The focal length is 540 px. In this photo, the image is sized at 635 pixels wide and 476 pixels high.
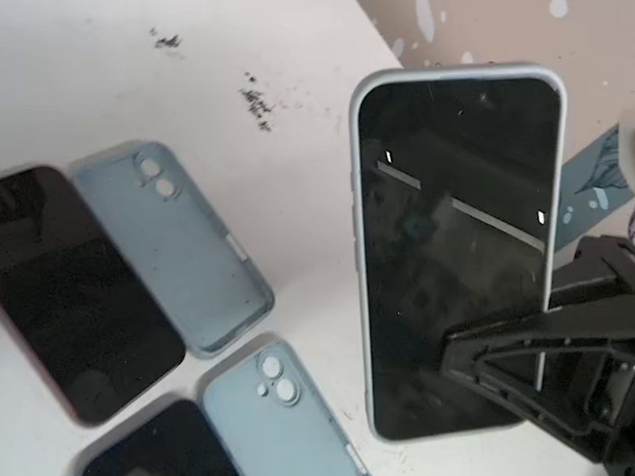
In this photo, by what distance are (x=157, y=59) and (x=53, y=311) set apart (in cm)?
23.5

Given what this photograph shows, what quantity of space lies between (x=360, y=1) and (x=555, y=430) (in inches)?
29.01

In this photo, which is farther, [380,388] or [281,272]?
[281,272]

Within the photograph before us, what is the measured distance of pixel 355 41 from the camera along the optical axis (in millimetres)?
686

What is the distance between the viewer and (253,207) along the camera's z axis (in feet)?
1.511

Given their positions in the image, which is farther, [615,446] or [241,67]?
[241,67]

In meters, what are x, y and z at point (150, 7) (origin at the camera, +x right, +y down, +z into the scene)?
(-0.147, -0.198, 0.508)

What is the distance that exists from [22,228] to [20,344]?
0.064m

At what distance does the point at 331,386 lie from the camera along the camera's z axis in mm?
419

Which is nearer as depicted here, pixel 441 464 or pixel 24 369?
pixel 24 369

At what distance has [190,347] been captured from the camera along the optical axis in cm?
37.2

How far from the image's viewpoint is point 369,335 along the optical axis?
0.218 m

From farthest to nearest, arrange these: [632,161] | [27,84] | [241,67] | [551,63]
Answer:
[551,63]
[241,67]
[27,84]
[632,161]

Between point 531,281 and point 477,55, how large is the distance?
1.919 ft

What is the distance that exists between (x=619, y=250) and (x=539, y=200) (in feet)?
0.255

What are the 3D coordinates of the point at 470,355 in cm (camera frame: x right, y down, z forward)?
(6.1, 4.3, 21.2)

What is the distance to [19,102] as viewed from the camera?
39.7 cm

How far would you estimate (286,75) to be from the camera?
1.872 ft

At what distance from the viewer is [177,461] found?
0.331 meters

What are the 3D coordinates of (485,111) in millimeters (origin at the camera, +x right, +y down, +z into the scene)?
(57, -40, 173)

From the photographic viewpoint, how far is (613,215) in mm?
645

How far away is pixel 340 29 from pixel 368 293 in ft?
1.790

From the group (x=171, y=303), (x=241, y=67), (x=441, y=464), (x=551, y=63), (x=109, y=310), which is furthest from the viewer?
(x=551, y=63)
